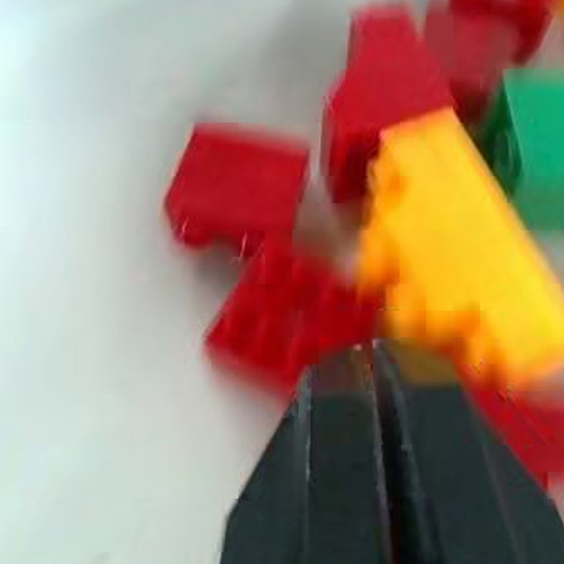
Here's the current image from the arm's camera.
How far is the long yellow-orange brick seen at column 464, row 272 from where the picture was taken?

120 millimeters

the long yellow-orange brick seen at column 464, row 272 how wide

30 millimeters

